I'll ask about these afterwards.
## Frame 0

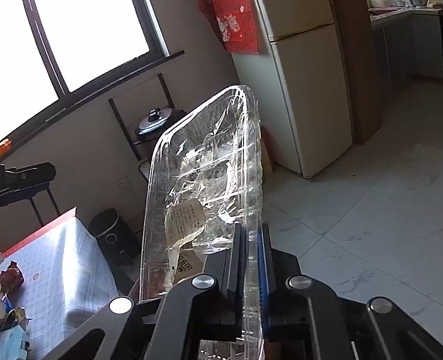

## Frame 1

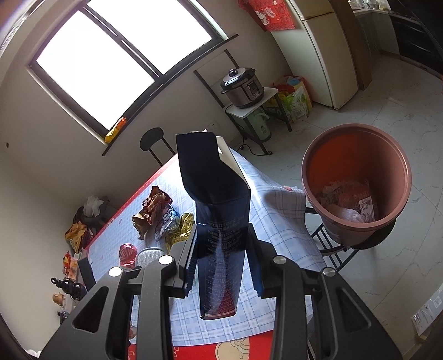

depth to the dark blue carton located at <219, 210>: 0.080 metres
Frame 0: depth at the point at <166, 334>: 0.058 metres
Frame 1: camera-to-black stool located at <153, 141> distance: 1.230 metres
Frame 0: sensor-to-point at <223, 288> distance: 0.081 metres
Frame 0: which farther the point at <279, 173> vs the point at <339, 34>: the point at <279, 173>
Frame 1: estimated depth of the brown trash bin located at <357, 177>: 0.392 metres
